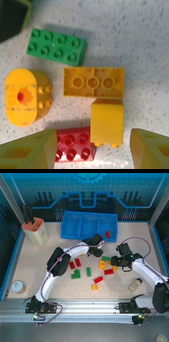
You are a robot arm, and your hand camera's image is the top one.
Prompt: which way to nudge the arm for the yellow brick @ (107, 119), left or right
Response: Confirmed: right.

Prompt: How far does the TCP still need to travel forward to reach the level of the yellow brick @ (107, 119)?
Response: 4.8 cm ahead.

